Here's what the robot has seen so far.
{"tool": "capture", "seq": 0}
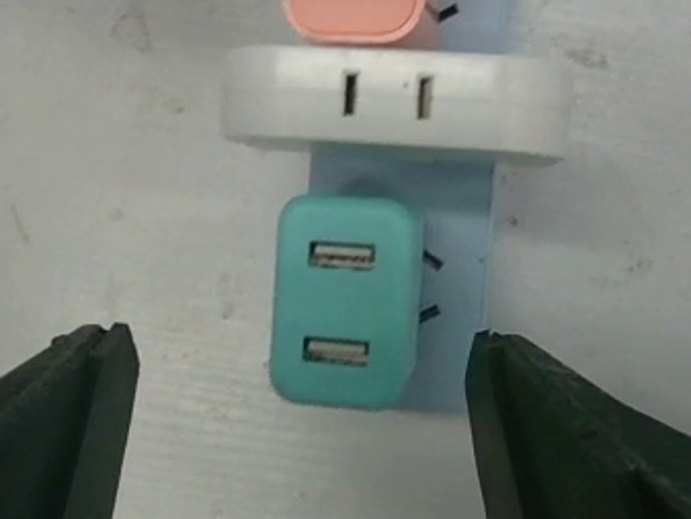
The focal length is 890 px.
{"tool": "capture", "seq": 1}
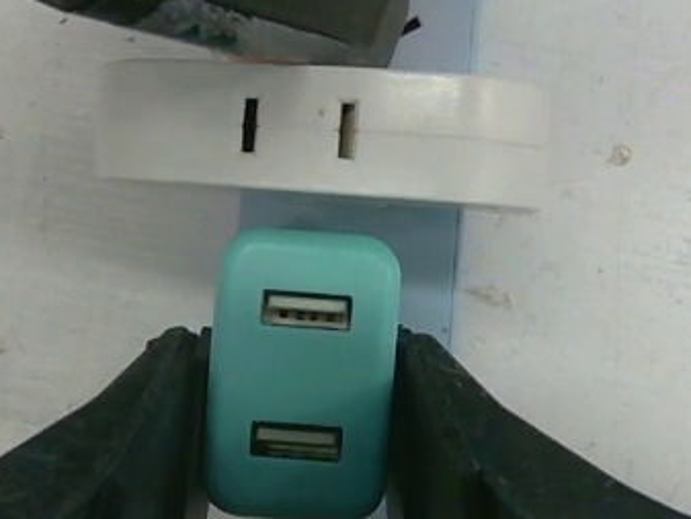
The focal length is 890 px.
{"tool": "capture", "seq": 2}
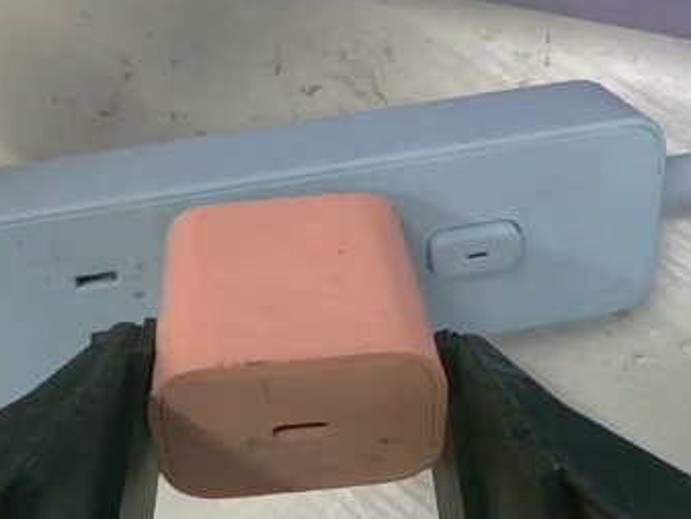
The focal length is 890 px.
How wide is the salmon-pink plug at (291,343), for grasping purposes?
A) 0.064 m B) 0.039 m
B
